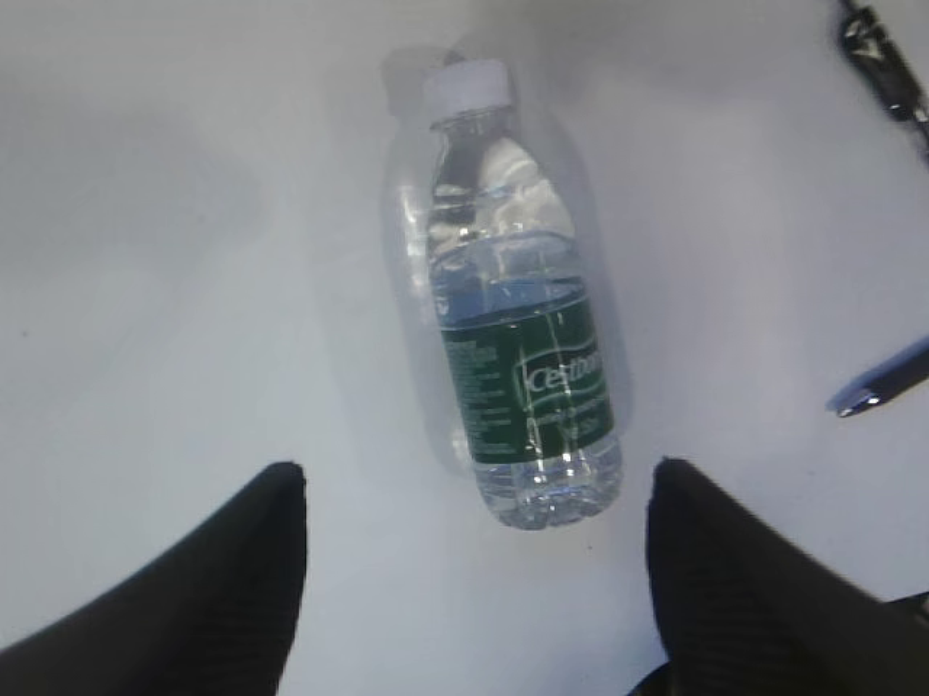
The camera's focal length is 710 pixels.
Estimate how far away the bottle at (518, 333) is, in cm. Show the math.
Physical size ≈ 17.4 cm
Edge pixels: (460, 62), (559, 524)
Size in pixels = √((559 − 460)² + (524 − 62)²) = 472 px
Depth = focal length × physical size / size in pixels = 710 × 17.4 / 472 = 26.2 cm
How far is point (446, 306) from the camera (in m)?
0.269
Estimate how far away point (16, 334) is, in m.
0.303
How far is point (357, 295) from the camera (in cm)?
30.8
